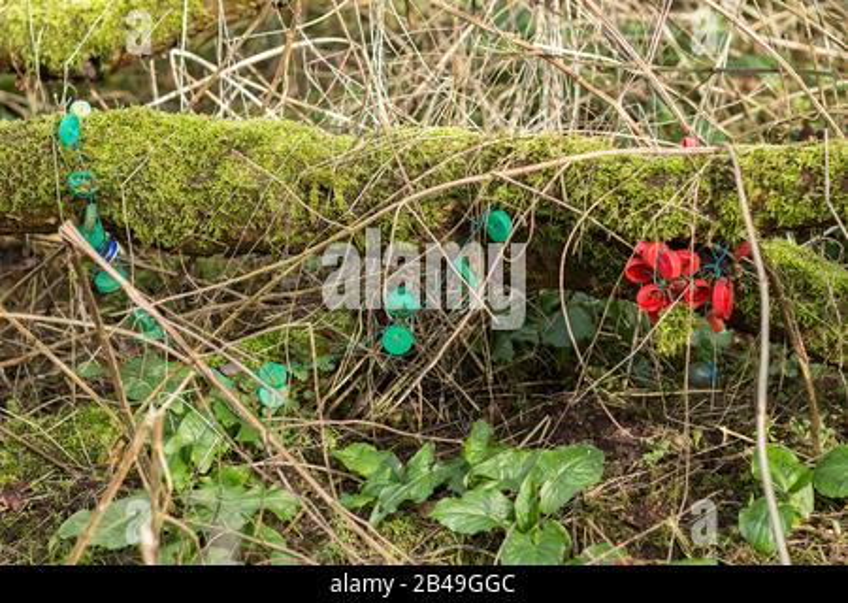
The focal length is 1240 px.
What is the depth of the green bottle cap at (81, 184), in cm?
310.0
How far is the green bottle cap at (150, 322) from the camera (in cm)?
324.6
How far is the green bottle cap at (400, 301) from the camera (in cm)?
306.2
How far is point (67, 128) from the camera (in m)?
3.107
